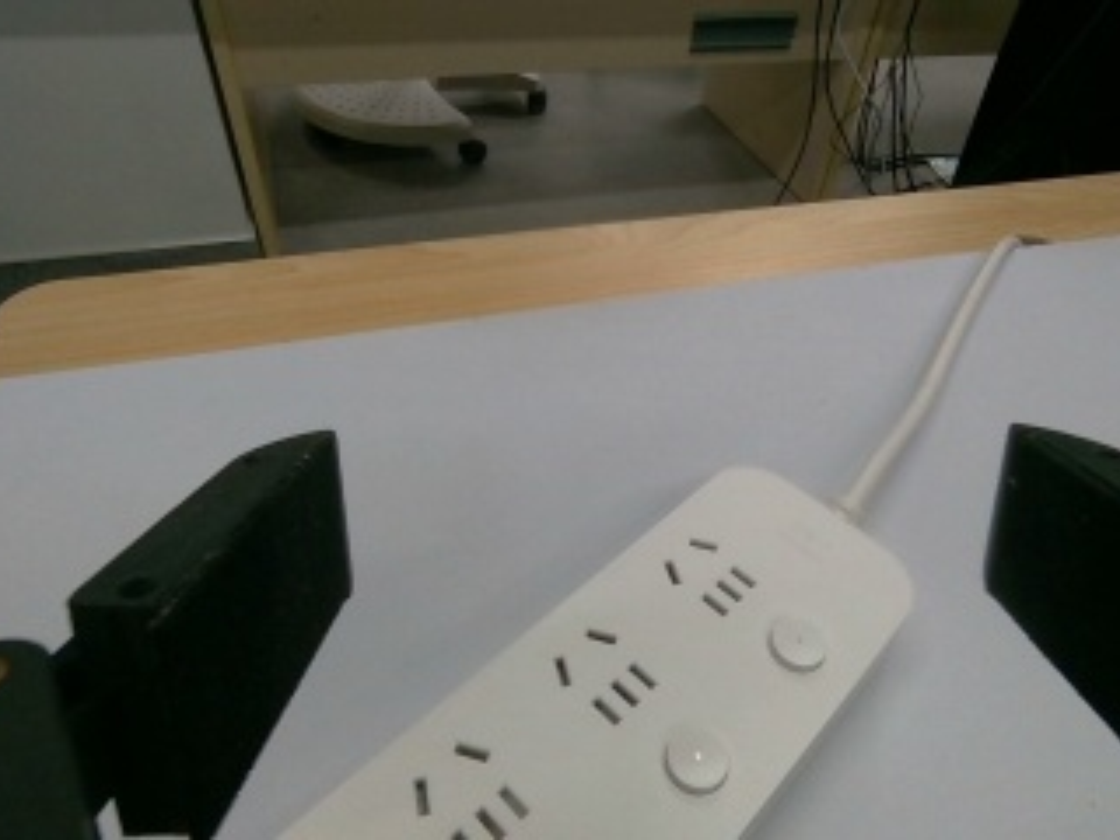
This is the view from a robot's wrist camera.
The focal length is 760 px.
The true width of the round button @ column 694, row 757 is 1.4 cm.
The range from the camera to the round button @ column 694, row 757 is 17.0 cm.
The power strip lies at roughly 17.6 cm from the camera.
